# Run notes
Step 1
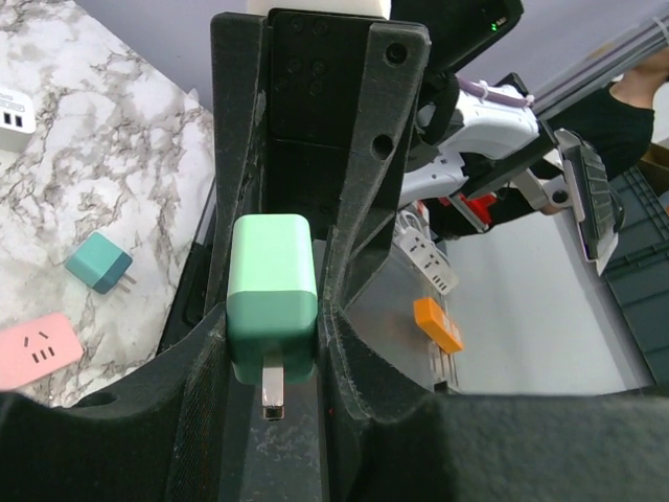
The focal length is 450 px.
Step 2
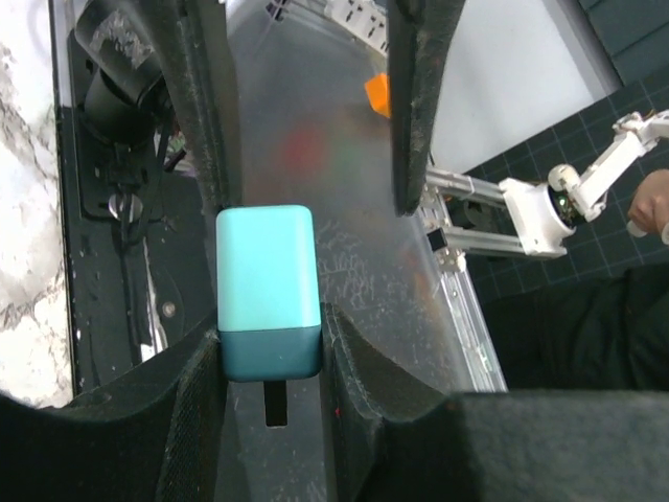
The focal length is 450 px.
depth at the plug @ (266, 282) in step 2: 116 mm
